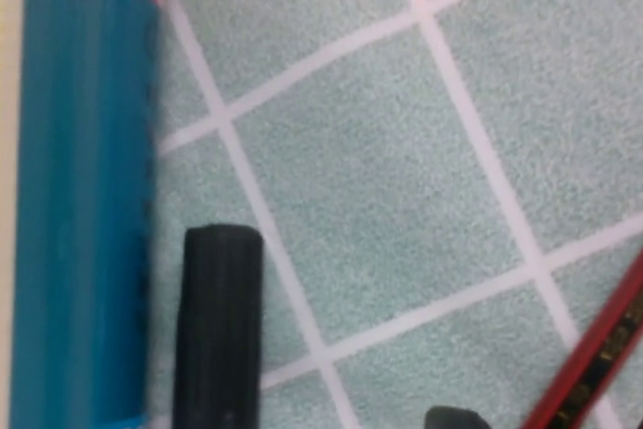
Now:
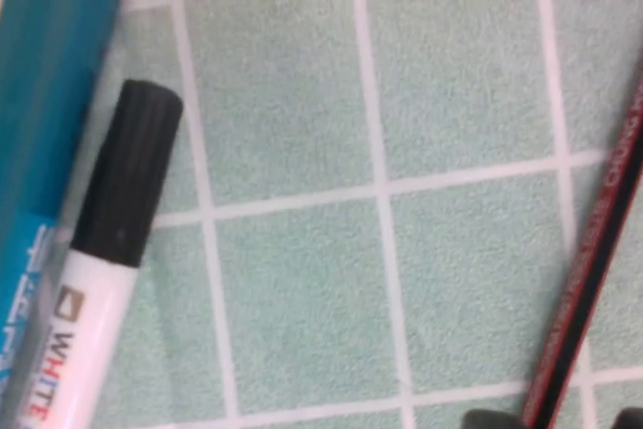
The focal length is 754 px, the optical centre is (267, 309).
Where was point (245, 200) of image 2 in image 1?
[364, 328]
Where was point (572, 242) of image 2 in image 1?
out of view
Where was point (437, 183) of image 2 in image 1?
[612, 240]
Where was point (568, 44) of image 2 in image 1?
out of view
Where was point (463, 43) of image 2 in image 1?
[594, 55]
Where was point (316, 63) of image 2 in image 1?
[407, 138]
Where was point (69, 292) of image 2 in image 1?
out of view
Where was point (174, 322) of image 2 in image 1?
out of view
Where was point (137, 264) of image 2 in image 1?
out of view
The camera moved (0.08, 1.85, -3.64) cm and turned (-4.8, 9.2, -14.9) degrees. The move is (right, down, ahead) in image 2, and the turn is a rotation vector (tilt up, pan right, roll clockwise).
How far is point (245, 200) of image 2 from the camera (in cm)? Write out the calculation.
Match in image 1: (364, 328)
Lens distortion: small
Corrected for the turn = (364, 328) rotated by (4.8, -9.2, 14.9) degrees = (244, 274)
Parallax in y = 274 - 200 = 74 px
Pixels from centre = 274 - 309 = -35 px
Depth = (focal length * move down - pixels from centre * move ahead) / parallax = (754 * 1.85 - (-35) * (-3.64)) / 74 = (1394.9 - 127.4) / 74 = 1267.5 / 74 = 17.1 cm
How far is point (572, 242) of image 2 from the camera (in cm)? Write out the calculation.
Match in image 1: out of view, so can't triangulate
Estimated depth: about 16.8 cm
